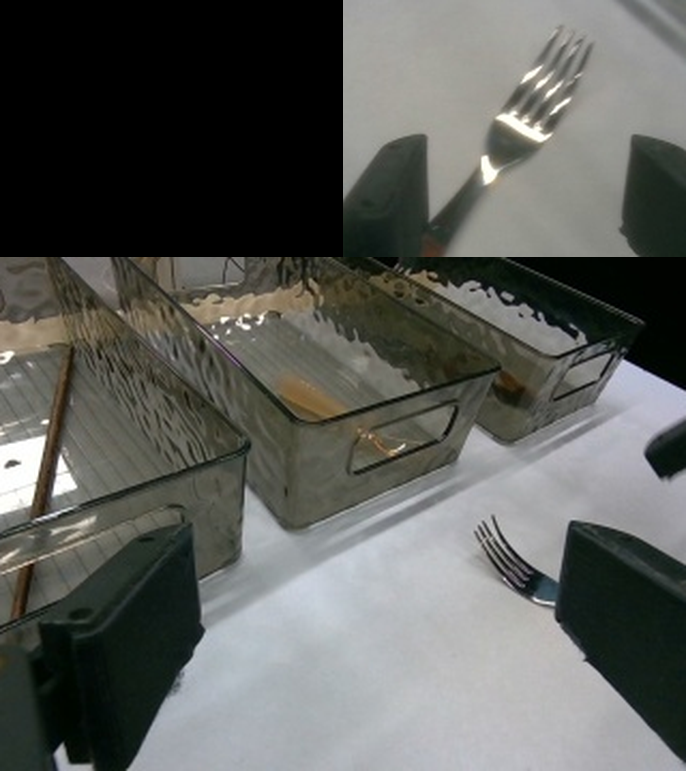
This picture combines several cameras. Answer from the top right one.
**In three-dimensional space, how far apart are point (536, 180) and the fork at (535, 110)? Reply in plain English.**
Point (536, 180) and the fork at (535, 110) sit about 3.2 cm from each other.

**How far does the camera sit from the fork at (535, 110)? Reply in plain English.**
In this image, the depth of the fork at (535, 110) is roughly 19.1 cm.

**Depth-wise, which is further back, point (412, 193) or point (612, 224)? Reply in plain English.**
For point (412, 193) versus point (612, 224), the deeper object is point (612, 224).

